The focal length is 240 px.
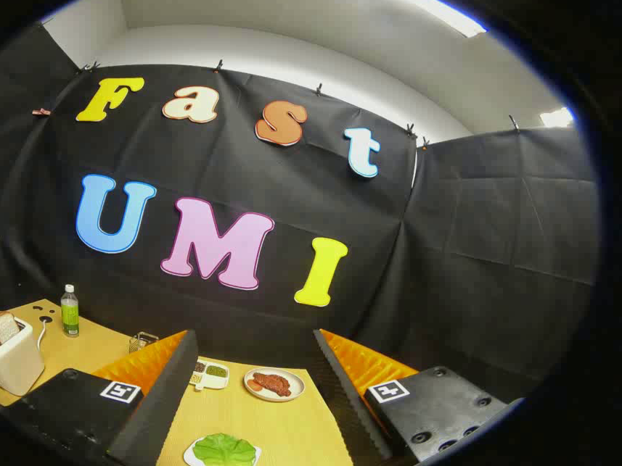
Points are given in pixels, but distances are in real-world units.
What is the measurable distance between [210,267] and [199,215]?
8.49 inches

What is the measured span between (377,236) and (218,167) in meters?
0.741

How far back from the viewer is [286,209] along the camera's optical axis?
88.4 centimetres

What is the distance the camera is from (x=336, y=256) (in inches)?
37.57

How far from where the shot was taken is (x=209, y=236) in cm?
76.6

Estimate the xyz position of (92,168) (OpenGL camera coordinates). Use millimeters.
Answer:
(-824, 310, -599)

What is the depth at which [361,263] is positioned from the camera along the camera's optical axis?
100.1 centimetres

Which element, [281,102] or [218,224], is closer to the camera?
[218,224]

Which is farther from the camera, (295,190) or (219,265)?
(295,190)

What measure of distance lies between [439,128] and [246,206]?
6.577 feet

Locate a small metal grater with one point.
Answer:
(142, 341)

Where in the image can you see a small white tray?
(190, 457)

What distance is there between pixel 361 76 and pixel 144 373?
6.955 ft

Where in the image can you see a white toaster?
[6,364]

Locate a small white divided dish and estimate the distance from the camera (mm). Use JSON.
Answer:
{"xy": [211, 374], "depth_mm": 554}

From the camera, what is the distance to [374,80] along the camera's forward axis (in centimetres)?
153.1

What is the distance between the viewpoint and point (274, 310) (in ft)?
2.769

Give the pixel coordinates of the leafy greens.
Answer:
(225, 454)

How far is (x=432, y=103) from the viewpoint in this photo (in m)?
1.822

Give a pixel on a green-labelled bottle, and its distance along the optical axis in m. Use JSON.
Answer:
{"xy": [70, 309], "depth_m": 0.394}

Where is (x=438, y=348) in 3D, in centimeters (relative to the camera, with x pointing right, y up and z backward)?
(51.6, -48.1, -70.2)

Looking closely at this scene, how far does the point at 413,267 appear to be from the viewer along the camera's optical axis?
0.984 m

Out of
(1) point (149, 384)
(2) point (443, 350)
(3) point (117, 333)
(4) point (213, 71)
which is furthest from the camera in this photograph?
(4) point (213, 71)
